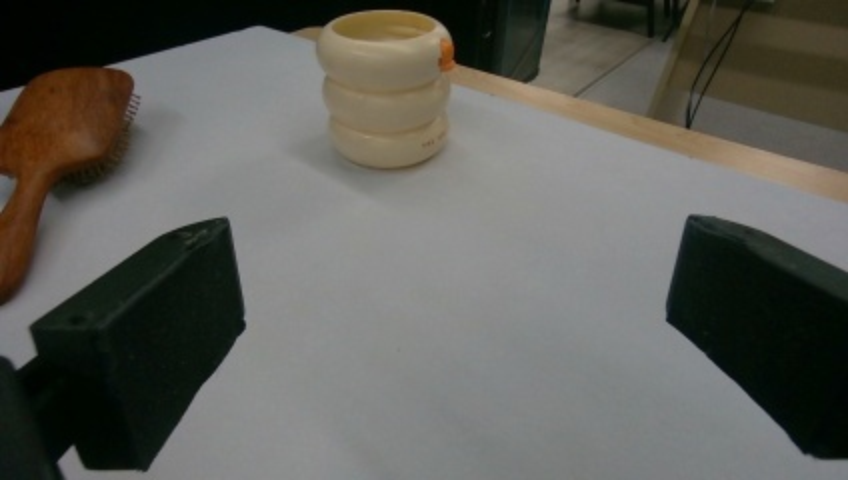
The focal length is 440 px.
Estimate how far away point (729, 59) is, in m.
1.23
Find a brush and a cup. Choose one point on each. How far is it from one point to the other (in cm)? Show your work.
Brush: at (55, 151), depth ~ 30.4 cm
Cup: at (387, 91), depth ~ 31.0 cm
Difference in the image plane ~ 23.8 cm
Depth difference = 31.0 - 30.4 = 0.6 cm
Straight-line distance = sqrt(difference in the image plane**2 + depth difference**2) = sqrt(23.8**2 + 0.6**2) = 23.8 cm
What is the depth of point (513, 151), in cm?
38.1
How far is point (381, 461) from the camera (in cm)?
18.7
